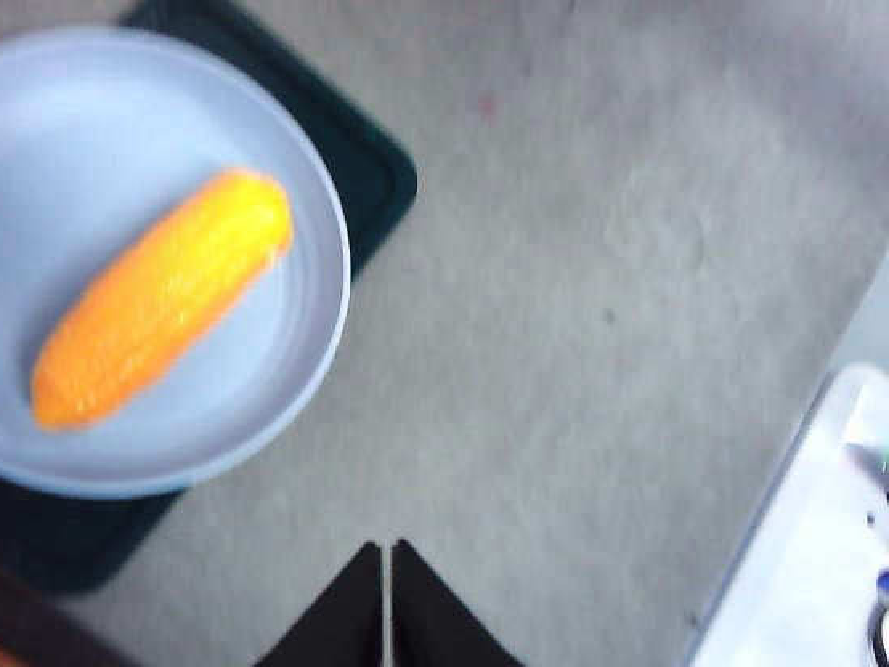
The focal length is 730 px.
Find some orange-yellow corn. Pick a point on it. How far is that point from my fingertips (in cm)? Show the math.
Where the fingertips would meet: at (393, 560), depth ≈ 12.3 cm
Orange-yellow corn: at (159, 295), depth ≈ 30.6 cm
Forward = object depth - fingertip depth = 30.6 - 12.3 = 18.3 cm
Right of the fingertips ≈ -9.6 cm
Down from the fingertips ≈ -6.7 cm
Distance = √(forward² + right² + down²) = √(18.3² + (-9.6)² + (-6.7)²) = 21.7 cm
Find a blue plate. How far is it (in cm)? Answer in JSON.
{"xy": [8, 161], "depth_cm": 33.8}
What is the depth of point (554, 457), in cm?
38.0
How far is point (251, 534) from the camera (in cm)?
33.5
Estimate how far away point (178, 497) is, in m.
0.330
